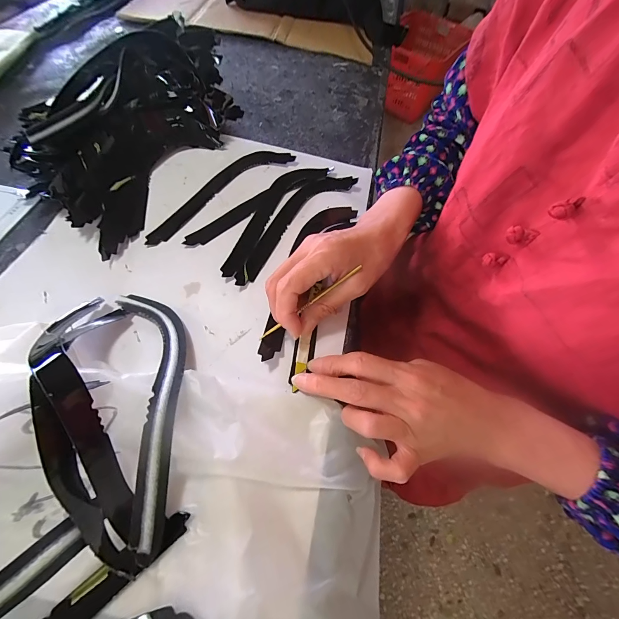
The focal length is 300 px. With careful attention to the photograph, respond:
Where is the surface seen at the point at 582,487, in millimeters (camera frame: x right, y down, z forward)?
(184, 120, 203)

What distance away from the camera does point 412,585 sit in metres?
0.787

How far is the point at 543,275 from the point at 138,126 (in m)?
0.436

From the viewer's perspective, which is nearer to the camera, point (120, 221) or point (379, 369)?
point (379, 369)

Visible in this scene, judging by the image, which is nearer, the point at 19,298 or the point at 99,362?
the point at 99,362

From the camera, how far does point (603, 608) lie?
809 millimetres

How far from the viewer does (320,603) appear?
18.2cm

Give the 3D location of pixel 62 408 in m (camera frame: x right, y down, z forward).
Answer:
(-0.147, 0.059, 0.179)

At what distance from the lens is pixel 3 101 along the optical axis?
42.1cm

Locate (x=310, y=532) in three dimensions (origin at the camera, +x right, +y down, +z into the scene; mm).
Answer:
(1, 146, 197)

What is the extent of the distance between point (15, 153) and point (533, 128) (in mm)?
492

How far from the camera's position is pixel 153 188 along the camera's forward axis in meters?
0.345

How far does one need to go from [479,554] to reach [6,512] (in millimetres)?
1086

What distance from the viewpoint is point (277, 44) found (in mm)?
551

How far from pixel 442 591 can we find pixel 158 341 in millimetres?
1012

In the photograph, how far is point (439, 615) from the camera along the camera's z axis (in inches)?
30.09

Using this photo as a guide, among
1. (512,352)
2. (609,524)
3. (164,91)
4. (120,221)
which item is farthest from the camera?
(164,91)

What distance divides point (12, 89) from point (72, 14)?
269 millimetres

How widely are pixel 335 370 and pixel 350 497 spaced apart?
0.303 feet

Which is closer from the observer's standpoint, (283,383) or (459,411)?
(459,411)

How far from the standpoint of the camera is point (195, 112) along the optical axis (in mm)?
372

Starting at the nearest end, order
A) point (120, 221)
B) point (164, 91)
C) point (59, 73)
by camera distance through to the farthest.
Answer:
point (120, 221) < point (164, 91) < point (59, 73)

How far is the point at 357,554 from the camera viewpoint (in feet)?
0.697
